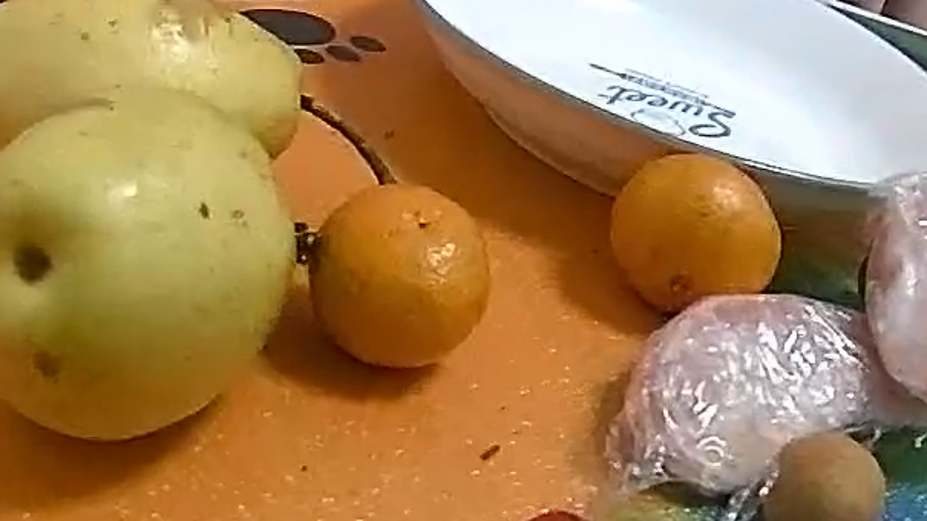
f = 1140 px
Q: Told to pick the object farther left in the photo, which should the robot choose: the small brown fruit at (823, 489) or the orange at (400, 275)?
[A] the small brown fruit [B] the orange
A: B
Q: Which way does the small brown fruit at (823, 489) slide in the picture if it's pulled toward the orange at (400, 275), right or left?
[A] left [B] right
A: A
